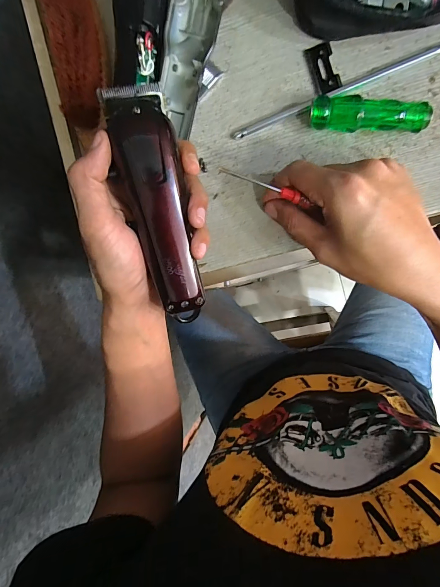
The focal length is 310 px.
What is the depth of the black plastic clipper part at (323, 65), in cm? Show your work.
Edge pixels: (315, 45), (330, 93)
Actual size ≈ 4.3 cm
Size in the image = √((330 - 315)² + (93 - 45)²) = 50 px
Distance from the camera = focal length × actual size / size in the image = 310 × 4.3 / 50 = 26.7 cm
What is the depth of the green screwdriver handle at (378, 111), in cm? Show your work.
Edge pixels: (309, 113), (432, 114)
Actual size ≈ 10.2 cm
Size in the image = √((432 - 309)² + (114 - 113)²) = 123 px
Distance from the camera = focal length × actual size / size in the image = 310 × 10.2 / 123 = 25.7 cm
